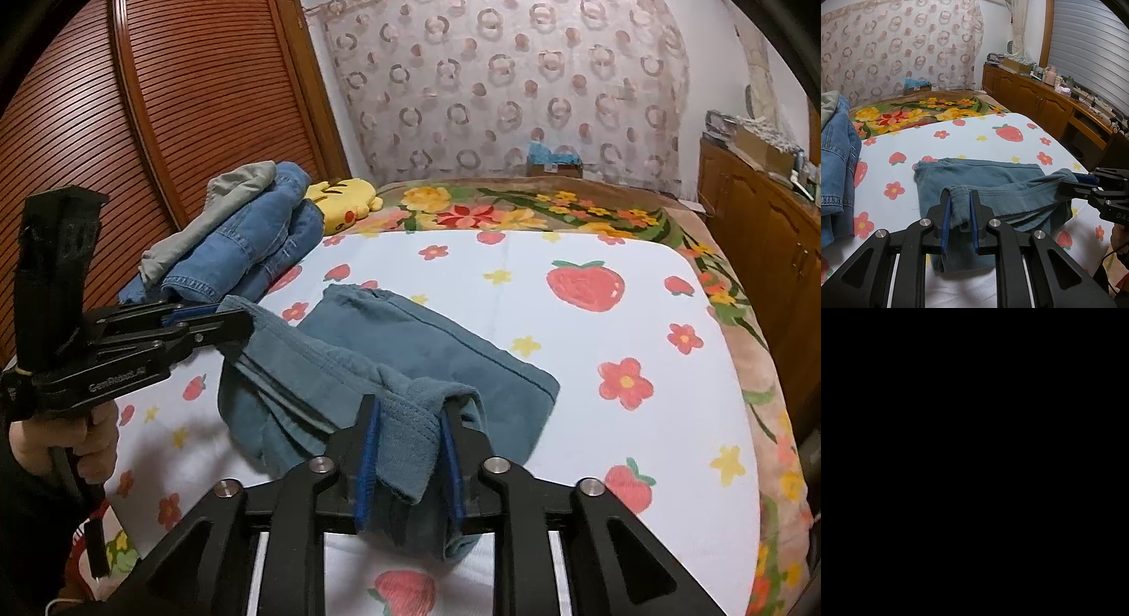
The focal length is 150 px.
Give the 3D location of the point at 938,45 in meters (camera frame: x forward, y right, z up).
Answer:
(1.494, -0.433, 1.435)

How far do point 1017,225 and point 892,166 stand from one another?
8.75 inches

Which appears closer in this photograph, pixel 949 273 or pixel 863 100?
pixel 949 273

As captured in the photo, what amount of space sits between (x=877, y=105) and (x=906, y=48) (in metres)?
0.986

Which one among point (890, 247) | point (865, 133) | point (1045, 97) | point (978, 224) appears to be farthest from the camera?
point (1045, 97)

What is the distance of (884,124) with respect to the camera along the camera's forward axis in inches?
31.77

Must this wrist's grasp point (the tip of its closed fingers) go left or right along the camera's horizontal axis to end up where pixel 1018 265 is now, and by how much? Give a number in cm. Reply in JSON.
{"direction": "right", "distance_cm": 3.2}

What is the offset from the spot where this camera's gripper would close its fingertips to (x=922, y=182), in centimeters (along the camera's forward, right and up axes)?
(7.0, -6.2, 0.0)

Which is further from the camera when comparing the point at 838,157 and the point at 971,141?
the point at 971,141

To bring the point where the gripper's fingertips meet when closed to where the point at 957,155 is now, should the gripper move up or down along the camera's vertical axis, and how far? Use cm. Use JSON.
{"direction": "up", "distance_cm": 3.9}

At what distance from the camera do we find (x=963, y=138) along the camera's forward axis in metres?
0.325

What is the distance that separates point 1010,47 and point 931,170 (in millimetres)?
2371

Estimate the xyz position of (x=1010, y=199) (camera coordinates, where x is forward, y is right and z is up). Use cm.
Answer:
(13.6, 3.6, -4.4)

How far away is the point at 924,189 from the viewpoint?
7.53 inches

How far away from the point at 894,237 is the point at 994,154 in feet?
0.837

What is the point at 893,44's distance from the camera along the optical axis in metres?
1.209

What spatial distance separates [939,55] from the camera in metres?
1.589

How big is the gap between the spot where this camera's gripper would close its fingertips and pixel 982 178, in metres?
0.108

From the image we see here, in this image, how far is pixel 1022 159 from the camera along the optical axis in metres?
0.301

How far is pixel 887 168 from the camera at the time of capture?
0.746 ft

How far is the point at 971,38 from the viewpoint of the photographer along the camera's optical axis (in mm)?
1584

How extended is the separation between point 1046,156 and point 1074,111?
3.688 ft

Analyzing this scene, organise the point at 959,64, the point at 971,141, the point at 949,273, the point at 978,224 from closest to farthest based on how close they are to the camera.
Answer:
the point at 978,224, the point at 949,273, the point at 971,141, the point at 959,64

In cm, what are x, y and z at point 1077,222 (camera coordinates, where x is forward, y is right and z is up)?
(19.4, 18.7, -11.7)

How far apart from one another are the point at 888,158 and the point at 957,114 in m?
0.806

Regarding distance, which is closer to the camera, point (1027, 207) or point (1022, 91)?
point (1027, 207)

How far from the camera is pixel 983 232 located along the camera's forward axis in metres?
0.072
